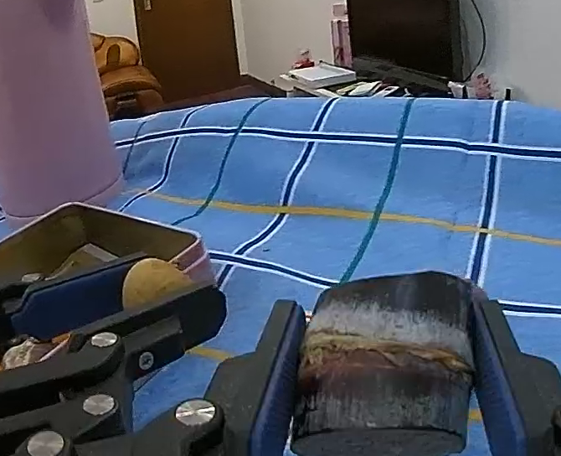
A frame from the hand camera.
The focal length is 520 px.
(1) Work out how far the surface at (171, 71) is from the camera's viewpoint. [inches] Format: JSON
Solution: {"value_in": 169.1}
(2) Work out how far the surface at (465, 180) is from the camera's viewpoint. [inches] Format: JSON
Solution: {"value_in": 14.4}
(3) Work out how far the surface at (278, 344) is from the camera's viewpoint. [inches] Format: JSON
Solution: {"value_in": 4.1}
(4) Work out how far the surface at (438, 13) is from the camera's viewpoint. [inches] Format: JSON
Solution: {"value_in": 65.8}
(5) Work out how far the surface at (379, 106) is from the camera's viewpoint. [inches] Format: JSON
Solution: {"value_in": 17.0}
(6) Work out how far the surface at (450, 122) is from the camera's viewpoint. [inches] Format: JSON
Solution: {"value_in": 15.5}
